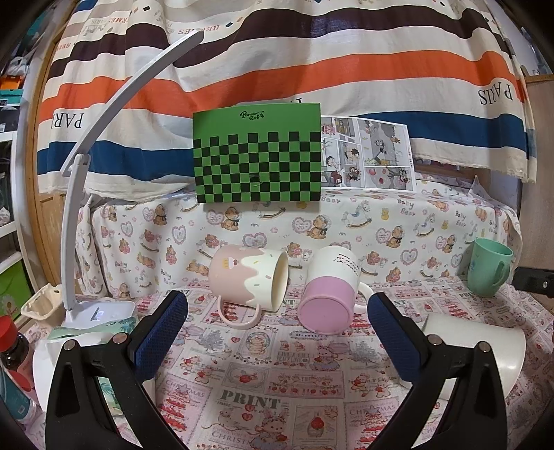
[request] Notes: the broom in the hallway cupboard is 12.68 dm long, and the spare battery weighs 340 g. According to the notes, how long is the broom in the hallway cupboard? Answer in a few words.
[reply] 12.68 dm
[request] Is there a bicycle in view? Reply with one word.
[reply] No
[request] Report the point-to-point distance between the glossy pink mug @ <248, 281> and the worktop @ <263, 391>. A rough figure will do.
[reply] 13 centimetres
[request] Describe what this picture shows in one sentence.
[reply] Several mugs, some lying on their sides, sit on a surface covered with patterned cloth, with a green and black checkered board and a striped curtain behind them and dark gripper fingers at the edges.
